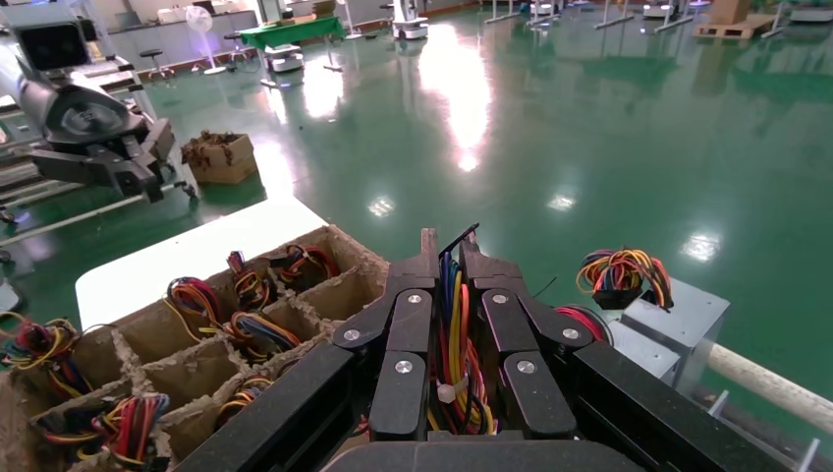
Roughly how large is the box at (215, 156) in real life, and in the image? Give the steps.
True span ≈ 50.9 cm
Opposite edges: (182, 155), (253, 159)
Apparent span = √((253 − 182)² + (159 − 155)²) = 71 px
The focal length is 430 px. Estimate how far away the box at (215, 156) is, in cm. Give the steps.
Depth = focal length × true span ÷ apparent span = 430 × 50.9 ÷ 71 = 308.3 cm
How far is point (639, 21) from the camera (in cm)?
674.0
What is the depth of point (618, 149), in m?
3.17
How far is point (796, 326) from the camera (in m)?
1.74
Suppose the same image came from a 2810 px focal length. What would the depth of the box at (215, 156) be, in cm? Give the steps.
Depth = focal length × true span ÷ apparent span = 2810 × 50.9 ÷ 71 = 2014.5 cm
